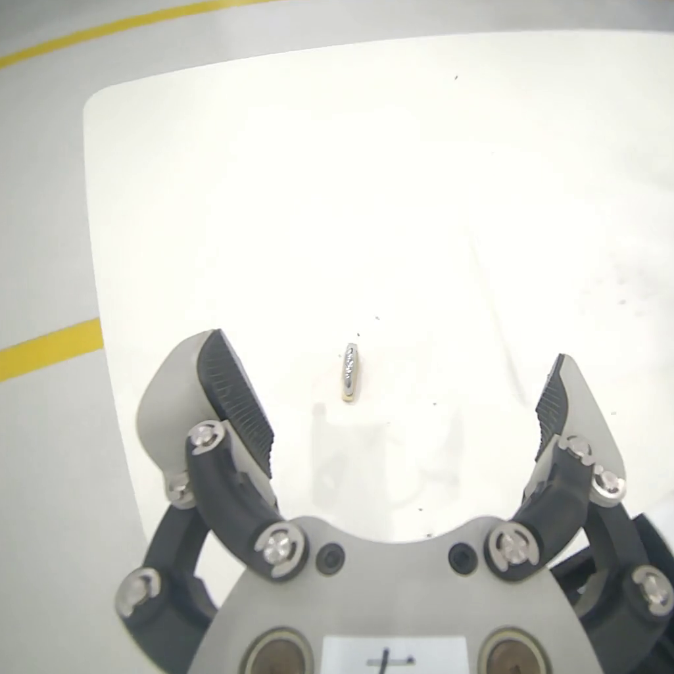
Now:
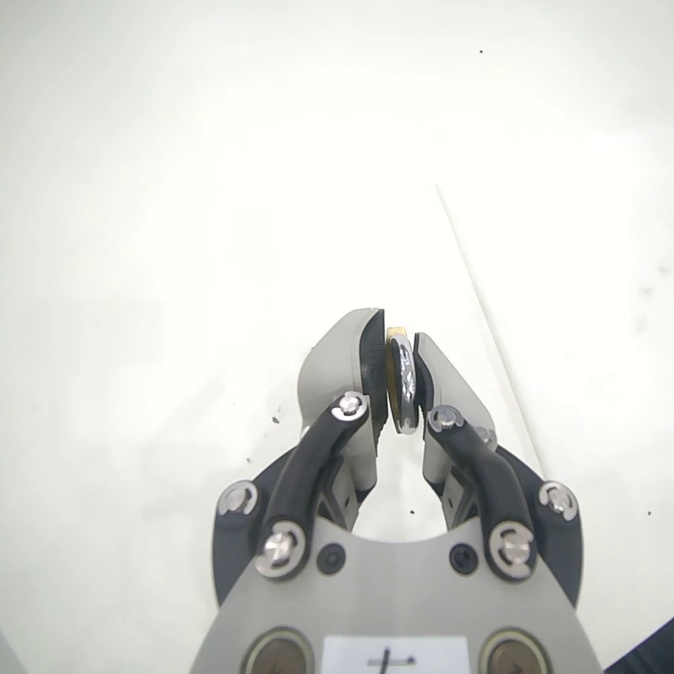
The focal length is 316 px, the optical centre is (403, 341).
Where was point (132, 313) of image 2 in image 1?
[282, 264]
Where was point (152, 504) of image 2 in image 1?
[272, 377]
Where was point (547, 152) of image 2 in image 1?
[527, 207]
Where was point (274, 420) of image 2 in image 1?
[355, 335]
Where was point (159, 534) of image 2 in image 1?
[272, 397]
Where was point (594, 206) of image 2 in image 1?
[554, 240]
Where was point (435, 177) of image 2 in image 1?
[461, 214]
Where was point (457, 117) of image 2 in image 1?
[475, 184]
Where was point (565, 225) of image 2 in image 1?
[536, 248]
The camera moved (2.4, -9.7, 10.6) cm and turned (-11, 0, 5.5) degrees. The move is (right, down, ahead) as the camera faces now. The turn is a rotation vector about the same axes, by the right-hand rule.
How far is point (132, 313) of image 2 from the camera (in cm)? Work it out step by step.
Match in image 1: (282, 264)
Lens distortion: too large to triangulate
Estimated depth: about 16.0 cm
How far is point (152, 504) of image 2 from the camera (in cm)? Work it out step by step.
Match in image 1: (272, 377)
Lens distortion: too large to triangulate
Estimated depth: about 15.9 cm
